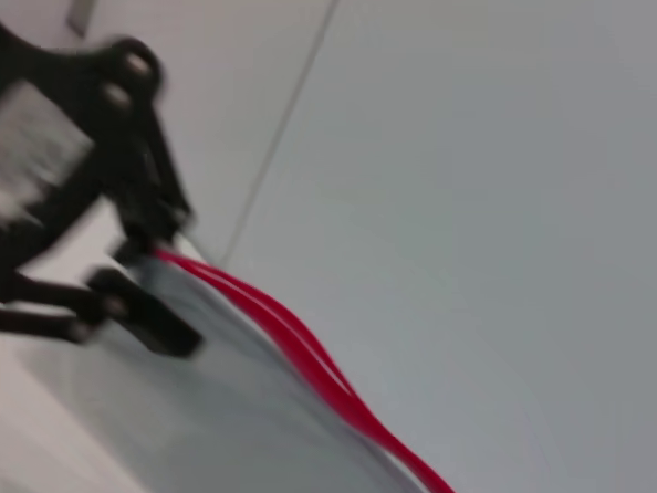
distance from camera to the surface at (317, 144) (millimeters)?
The estimated depth of the surface at (317, 144) from the camera is 536 mm.
Please tell me the depth of the surface at (400, 243) as seen from the camera. [millimeters]
Relative to the camera, the surface at (400, 243) sits at a depth of 476 mm.
Which is the far one, the surface at (211, 209) or the surface at (519, 16)?
Of the surface at (211, 209) and the surface at (519, 16), the more distant from the viewpoint is the surface at (211, 209).
Answer this for the image: the surface at (386, 24) closer to the camera than the surface at (229, 211)? Answer yes or no.
Yes
camera to the surface at (431, 252) distance pls
[millimeters]
The image puts the surface at (431, 252) at a depth of 457 mm.
